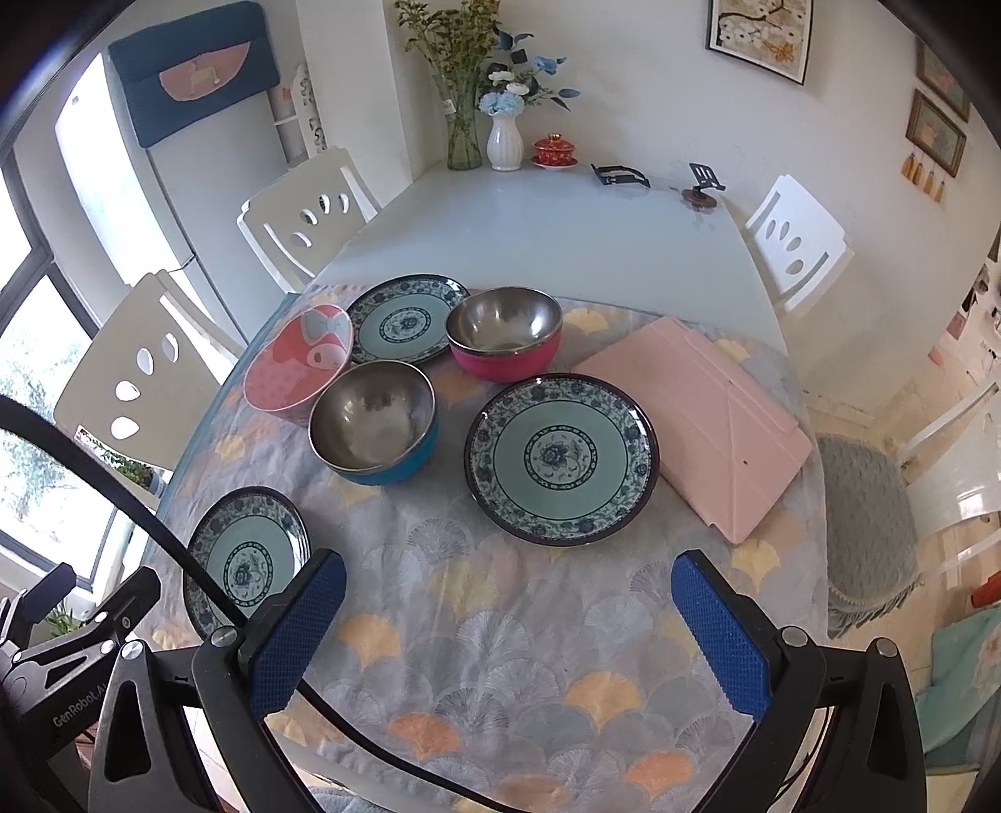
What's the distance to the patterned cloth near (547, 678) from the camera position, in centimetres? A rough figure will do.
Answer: 26 cm.
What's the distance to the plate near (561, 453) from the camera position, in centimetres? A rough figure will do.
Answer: 35 cm.
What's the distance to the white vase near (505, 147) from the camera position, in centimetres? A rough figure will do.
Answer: 74 cm.
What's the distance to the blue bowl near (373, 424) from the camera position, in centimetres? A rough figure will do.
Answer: 35 cm.
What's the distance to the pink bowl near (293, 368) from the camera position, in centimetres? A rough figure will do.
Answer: 41 cm.
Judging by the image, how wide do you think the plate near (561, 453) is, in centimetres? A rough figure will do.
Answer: 18 cm.
